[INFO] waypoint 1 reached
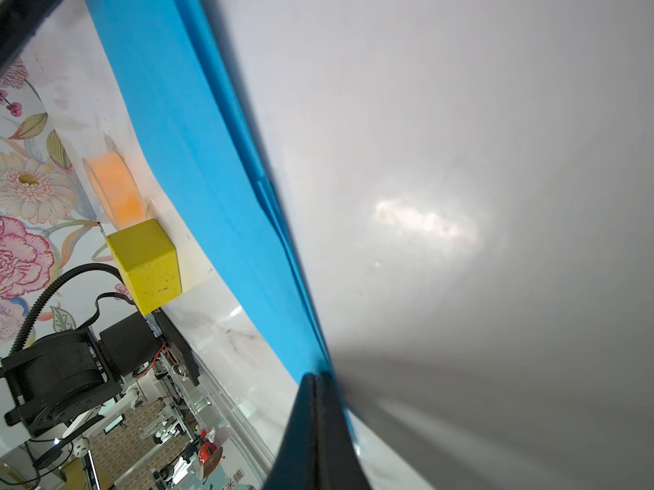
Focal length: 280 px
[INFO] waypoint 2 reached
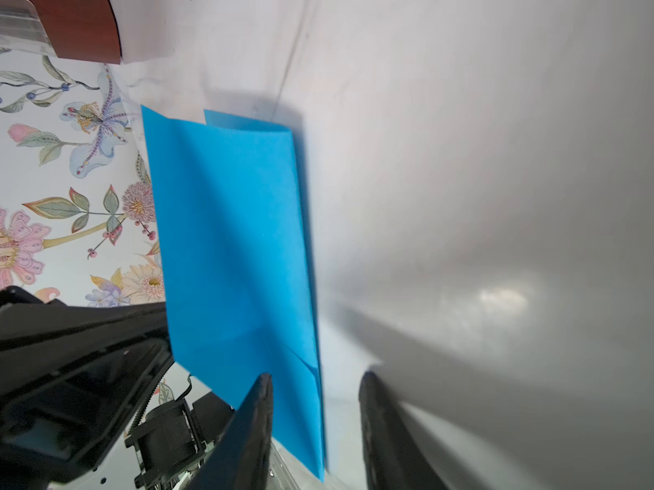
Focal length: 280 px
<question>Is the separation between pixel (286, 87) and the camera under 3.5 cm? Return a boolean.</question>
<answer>False</answer>
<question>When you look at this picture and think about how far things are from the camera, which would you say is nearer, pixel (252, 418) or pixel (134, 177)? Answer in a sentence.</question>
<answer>Depth-wise, of pixel (252, 418) and pixel (134, 177), the nearer is pixel (252, 418).</answer>
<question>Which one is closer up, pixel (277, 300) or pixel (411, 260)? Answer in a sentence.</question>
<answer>Pixel (277, 300) and pixel (411, 260) differ in depth, and the closer of them is pixel (411, 260).</answer>
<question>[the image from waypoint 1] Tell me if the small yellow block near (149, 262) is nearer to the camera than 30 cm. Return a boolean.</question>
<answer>True</answer>
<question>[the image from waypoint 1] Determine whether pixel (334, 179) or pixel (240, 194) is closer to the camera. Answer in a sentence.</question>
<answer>Weighing pixel (334, 179) against pixel (240, 194) for camera distance, the nearer is pixel (334, 179).</answer>
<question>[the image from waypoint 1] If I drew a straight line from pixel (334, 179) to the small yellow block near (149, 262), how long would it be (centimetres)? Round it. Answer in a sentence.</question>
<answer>In the real scene, pixel (334, 179) and the small yellow block near (149, 262) are separated by 15 cm, point to point.</answer>
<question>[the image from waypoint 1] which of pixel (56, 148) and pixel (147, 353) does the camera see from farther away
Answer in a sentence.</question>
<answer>Out of pixel (56, 148) and pixel (147, 353), the one further from the camera is pixel (56, 148).</answer>
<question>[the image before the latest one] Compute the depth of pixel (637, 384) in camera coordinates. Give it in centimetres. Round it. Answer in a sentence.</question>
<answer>Pixel (637, 384) appears at a camera distance of 4 cm.</answer>
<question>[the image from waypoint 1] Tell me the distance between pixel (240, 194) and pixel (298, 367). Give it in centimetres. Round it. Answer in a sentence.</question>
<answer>The distance from pixel (240, 194) to pixel (298, 367) is 7 cm.</answer>
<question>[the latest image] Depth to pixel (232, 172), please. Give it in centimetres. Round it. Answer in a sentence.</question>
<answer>Measured from the camera, pixel (232, 172) is 10 cm away.</answer>
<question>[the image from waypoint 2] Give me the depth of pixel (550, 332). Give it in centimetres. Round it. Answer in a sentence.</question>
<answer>Pixel (550, 332) sits 5 cm from the camera.</answer>
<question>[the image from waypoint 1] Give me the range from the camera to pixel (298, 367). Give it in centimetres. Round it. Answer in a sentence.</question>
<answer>Along the camera's viewing axis, pixel (298, 367) is 11 cm out.</answer>
